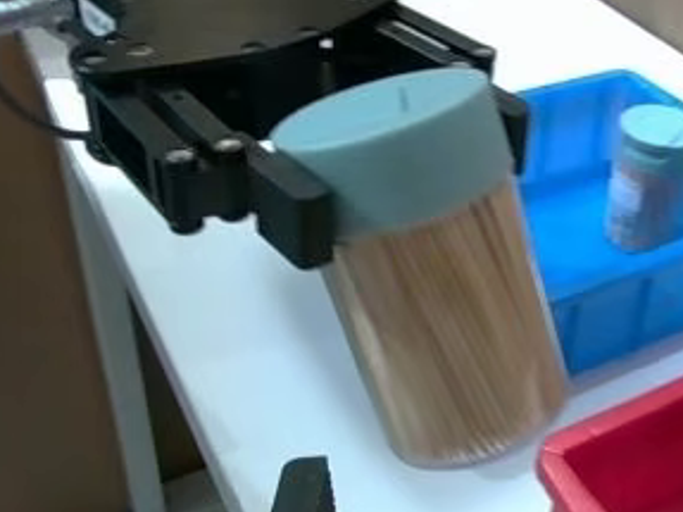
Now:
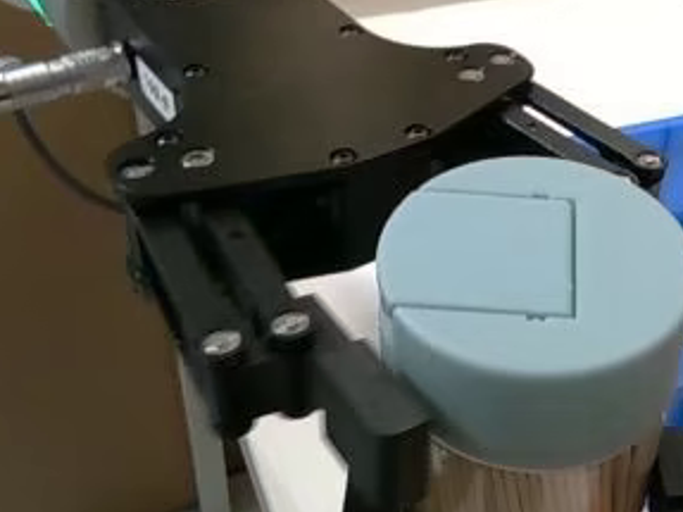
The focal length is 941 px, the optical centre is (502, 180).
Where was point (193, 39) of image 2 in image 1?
out of view
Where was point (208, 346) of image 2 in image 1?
[169, 158]
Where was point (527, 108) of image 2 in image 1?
[395, 22]
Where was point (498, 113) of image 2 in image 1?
[373, 24]
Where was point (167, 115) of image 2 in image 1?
[109, 32]
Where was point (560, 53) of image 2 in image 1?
hidden
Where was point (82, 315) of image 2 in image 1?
[6, 325]
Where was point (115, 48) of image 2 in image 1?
out of view
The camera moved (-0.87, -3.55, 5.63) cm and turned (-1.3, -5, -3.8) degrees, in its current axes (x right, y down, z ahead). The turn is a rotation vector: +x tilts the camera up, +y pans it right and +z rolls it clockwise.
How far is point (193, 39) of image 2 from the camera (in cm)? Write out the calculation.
In image 1: out of view, so can't triangulate
Estimated depth ~ 19.7 cm
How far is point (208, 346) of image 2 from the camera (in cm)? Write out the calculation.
In image 1: (169, 158)
Lens distortion: small
Corrected for the turn = (169, 158) rotated by (1.3, 5, 3.8) degrees = (261, 119)
Disparity in y = 119 - 346 = -227 px
Pixels from centre = 119 - 180 = -61 px
Depth = (focal length * move down - pixels from centre * move ahead) / disparity = (941 * (-3.55) - (-61) * 5.63) / (-227) = (-3340.55 - (-343.43)) / (-227) = -2997.12 / (-227) = 13.2 cm
